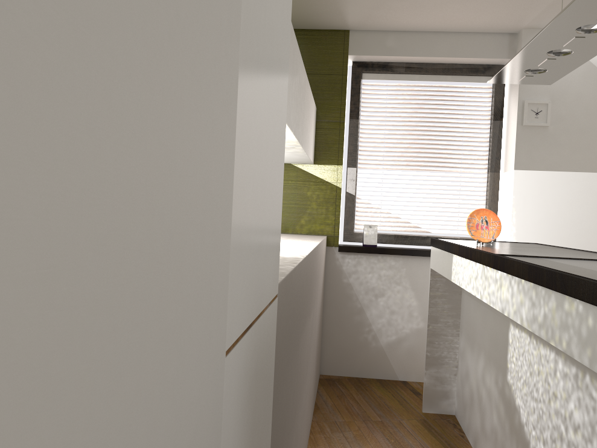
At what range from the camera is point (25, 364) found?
0.81 feet

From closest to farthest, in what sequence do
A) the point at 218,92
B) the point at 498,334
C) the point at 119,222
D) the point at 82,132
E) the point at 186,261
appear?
the point at 82,132 → the point at 119,222 → the point at 186,261 → the point at 218,92 → the point at 498,334

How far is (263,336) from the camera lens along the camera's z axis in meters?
1.01

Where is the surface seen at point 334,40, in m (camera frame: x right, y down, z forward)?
(0.27, -1.41, 4.12)

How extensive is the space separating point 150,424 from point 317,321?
114 inches

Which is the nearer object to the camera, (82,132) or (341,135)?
(82,132)

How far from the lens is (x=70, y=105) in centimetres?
27

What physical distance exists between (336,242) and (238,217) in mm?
3445

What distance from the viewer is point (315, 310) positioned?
2978 mm

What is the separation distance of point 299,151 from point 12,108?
3.10 meters

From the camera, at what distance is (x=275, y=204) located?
109 cm

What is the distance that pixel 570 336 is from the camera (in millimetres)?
1288

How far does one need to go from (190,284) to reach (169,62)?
202 millimetres

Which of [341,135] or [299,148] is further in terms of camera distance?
[341,135]

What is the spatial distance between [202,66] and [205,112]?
0.04m

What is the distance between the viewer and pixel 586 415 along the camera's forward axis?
64.1 inches

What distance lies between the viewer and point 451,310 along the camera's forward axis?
343 centimetres

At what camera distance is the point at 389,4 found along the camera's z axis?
357cm

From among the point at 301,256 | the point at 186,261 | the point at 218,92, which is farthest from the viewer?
the point at 301,256

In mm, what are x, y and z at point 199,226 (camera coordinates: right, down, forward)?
(-97, 3, 524)

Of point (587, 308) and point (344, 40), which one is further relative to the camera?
point (344, 40)

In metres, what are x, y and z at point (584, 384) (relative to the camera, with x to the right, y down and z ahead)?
(0.88, 0.50, 1.65)

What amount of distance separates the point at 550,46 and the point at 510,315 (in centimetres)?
118
